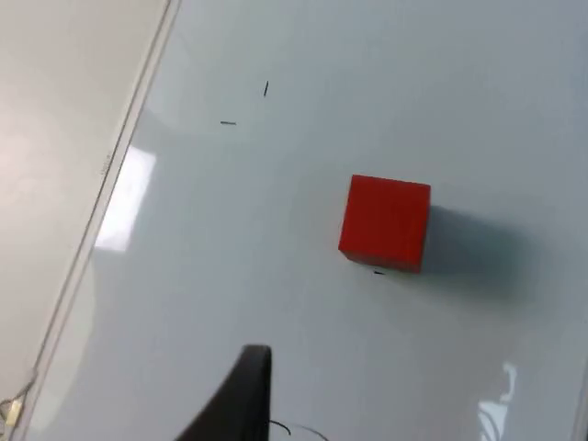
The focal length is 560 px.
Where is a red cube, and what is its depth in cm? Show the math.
Position in the image: (387, 213)
Endpoints: (378, 265), (391, 179)
Apparent size = sqrt((391 - 378)**2 + (265 - 179)**2) = 87 px
True size ~ 5.6 cm
Depth = focal length * true size / apparent size = 560 * 5.6 / 87 = 36.0 cm
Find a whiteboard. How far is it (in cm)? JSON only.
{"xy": [457, 96], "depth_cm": 39.6}
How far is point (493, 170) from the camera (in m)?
0.38
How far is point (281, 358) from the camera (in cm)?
38.7
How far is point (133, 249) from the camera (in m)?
0.44
